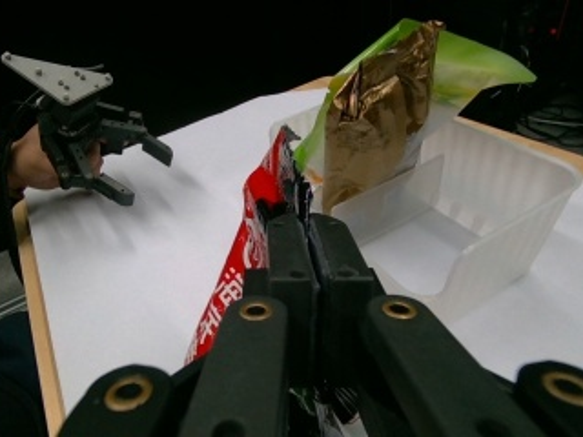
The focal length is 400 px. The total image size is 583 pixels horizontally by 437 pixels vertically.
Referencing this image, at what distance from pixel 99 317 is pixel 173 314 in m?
0.07

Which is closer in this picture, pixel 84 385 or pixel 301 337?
pixel 301 337

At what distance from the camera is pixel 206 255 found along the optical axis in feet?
1.29

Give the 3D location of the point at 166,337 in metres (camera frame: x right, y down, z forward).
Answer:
(-0.104, 0.099, 0.322)

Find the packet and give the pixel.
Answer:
(248, 250)

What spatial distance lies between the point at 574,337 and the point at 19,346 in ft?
1.60

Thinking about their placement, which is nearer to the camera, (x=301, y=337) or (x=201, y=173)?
(x=301, y=337)

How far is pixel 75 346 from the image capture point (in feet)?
1.06

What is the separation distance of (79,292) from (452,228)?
36.3 cm

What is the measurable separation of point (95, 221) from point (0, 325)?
14.6 cm

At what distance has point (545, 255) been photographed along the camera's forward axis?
342 millimetres

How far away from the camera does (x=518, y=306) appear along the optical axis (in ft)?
1.00

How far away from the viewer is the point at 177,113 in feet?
4.38

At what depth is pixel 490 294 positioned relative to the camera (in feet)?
1.01

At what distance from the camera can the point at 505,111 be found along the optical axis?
1668 mm

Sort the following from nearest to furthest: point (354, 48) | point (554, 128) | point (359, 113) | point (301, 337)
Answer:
point (301, 337), point (359, 113), point (354, 48), point (554, 128)

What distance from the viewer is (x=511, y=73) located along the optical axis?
294mm

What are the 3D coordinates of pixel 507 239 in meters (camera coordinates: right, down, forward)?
(0.136, 0.013, 0.256)
